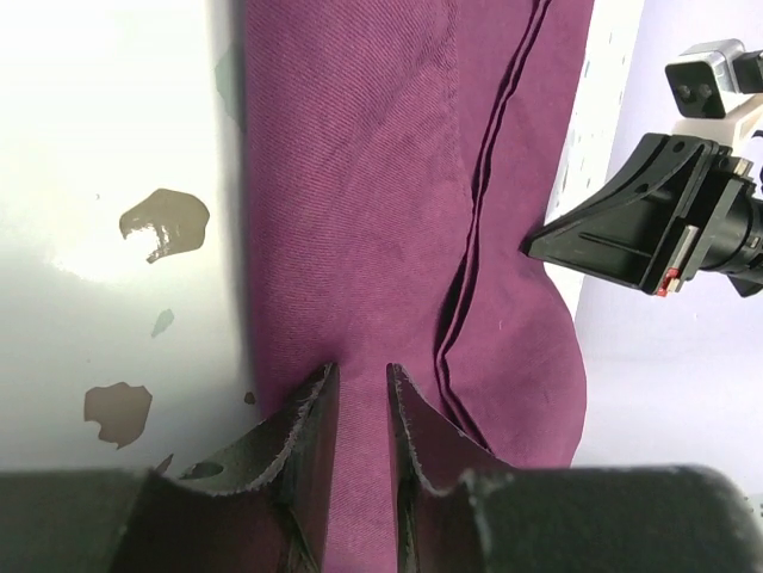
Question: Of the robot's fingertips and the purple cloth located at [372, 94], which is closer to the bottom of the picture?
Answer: The robot's fingertips

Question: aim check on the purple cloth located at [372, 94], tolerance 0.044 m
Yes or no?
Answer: No

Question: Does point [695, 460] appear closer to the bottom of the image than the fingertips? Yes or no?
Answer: Yes

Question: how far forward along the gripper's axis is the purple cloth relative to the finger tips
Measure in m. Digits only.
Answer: 0.032

